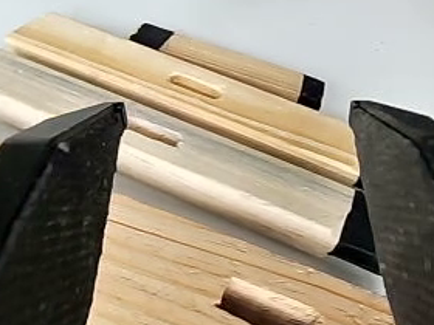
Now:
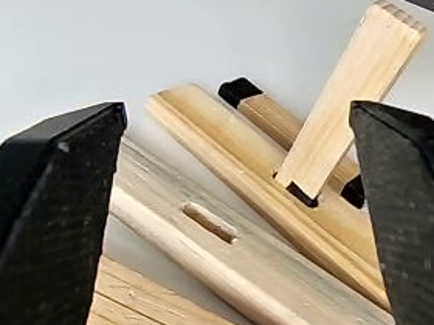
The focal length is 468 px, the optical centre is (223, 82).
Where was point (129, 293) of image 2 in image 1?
hidden
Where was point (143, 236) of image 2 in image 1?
hidden
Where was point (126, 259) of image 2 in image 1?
hidden
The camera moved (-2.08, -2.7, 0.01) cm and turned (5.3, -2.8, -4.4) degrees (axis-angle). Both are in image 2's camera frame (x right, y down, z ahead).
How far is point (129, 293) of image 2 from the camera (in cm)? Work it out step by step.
Match in image 1: hidden, so can't triangulate
Estimated depth: about 19.1 cm
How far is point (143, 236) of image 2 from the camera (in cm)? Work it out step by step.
Match in image 1: hidden, so can't triangulate
Estimated depth: about 22.9 cm
